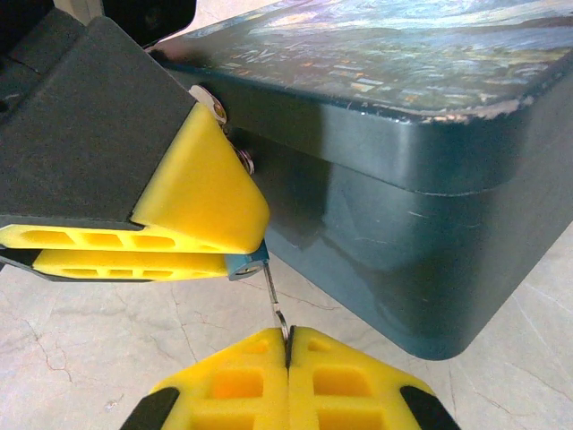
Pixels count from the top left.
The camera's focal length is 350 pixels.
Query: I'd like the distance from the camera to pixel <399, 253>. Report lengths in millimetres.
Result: 92 millimetres
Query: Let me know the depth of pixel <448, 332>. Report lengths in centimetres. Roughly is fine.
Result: 11 centimetres
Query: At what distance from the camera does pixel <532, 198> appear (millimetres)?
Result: 92 millimetres
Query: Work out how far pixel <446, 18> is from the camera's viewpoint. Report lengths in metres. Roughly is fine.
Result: 0.10 metres
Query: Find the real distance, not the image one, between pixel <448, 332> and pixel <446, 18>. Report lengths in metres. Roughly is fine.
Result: 0.09 metres
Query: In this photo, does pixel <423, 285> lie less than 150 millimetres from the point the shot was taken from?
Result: Yes
